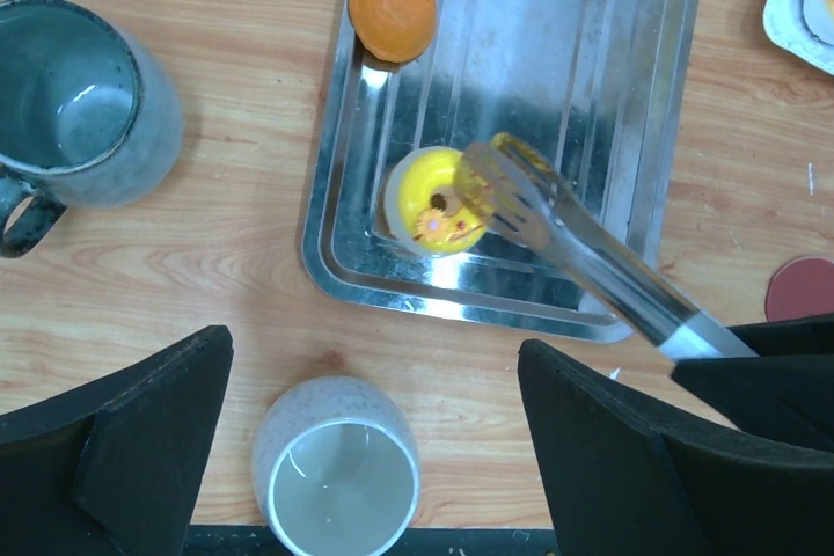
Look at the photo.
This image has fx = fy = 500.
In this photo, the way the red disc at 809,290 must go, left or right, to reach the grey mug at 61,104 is left.
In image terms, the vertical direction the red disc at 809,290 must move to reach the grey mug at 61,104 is up.
